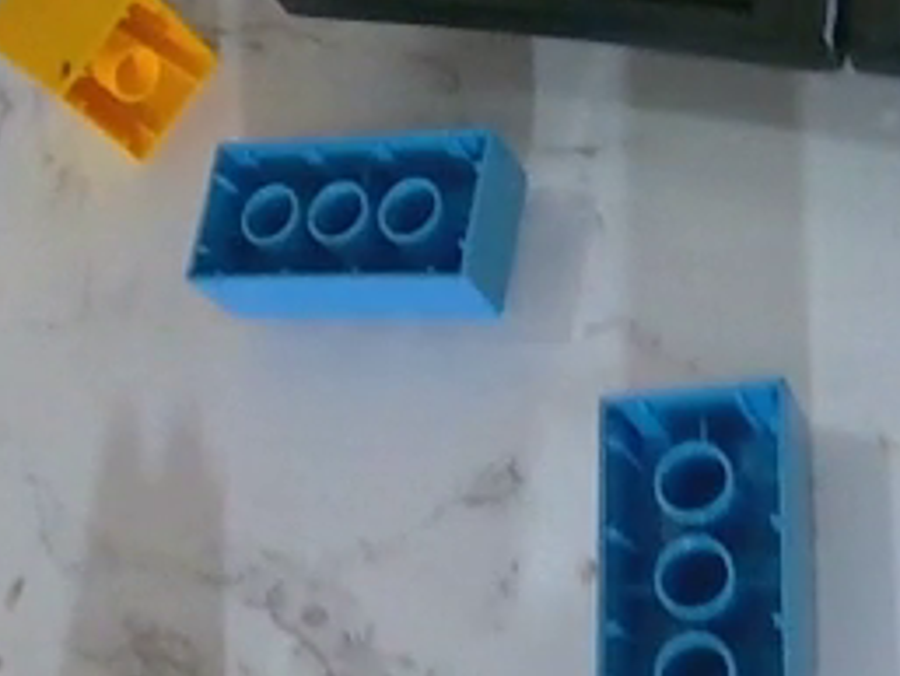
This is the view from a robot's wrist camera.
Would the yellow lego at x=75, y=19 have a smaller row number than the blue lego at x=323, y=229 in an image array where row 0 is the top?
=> Yes
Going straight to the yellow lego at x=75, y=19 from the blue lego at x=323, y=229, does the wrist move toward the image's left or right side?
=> Left
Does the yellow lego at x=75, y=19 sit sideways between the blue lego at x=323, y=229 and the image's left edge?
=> Yes
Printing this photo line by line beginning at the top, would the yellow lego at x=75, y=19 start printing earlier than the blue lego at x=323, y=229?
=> Yes
